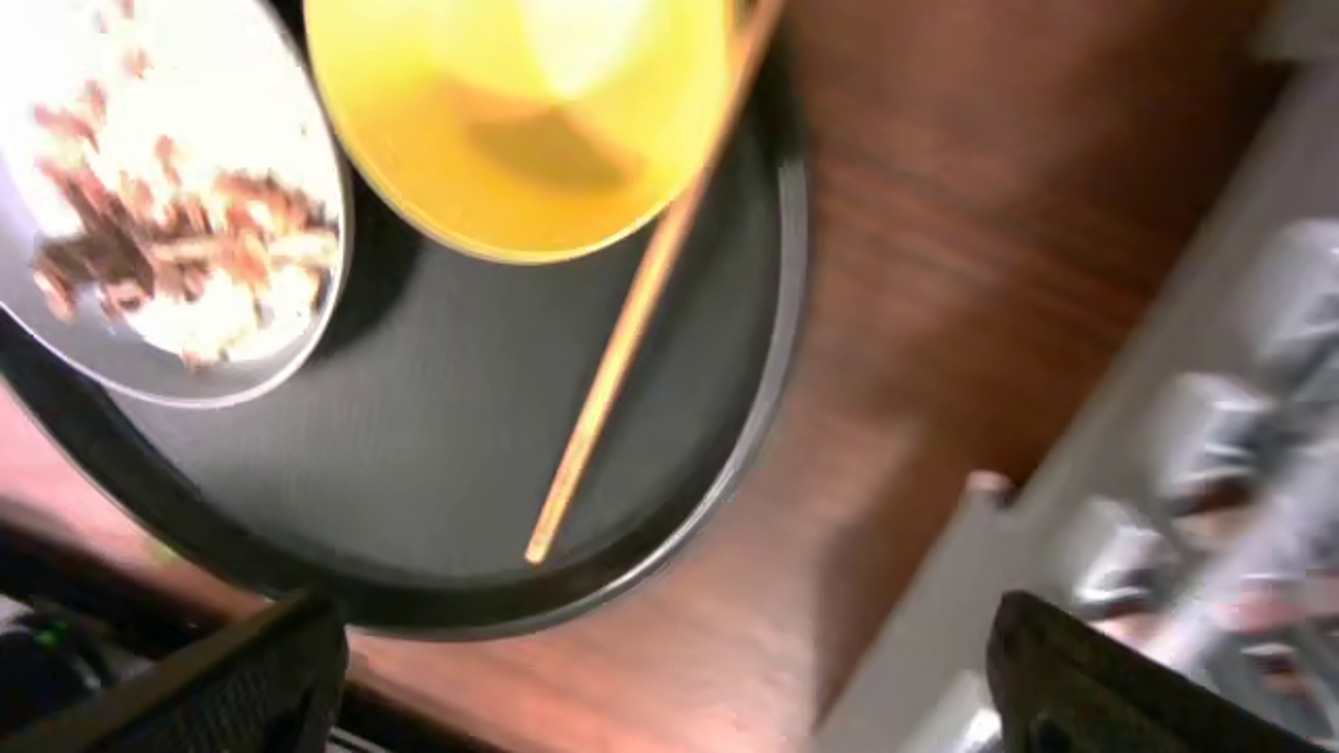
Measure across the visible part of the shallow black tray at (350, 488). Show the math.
Real span: about 18.7 cm
Opposite edges: (390, 211), (520, 631)
Span in pixels = sqrt((520 - 390)^2 + (631 - 211)^2) = 440 px
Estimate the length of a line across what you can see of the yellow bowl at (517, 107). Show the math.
Real span: about 10.9 cm
Opposite edges: (335, 131), (706, 131)
Span in pixels = 706 - 335 = 371 px
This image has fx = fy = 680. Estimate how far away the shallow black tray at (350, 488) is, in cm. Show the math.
Distance from the camera = focal length * real span / span in pixels = 680 * 18.7 / 440 = 28.9 cm
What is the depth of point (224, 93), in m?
0.244
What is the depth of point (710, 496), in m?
0.260
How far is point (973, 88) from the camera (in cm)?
20.7
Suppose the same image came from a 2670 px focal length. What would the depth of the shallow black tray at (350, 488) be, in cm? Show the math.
Distance from the camera = focal length * real span / span in pixels = 2670 * 18.7 / 440 = 113.5 cm
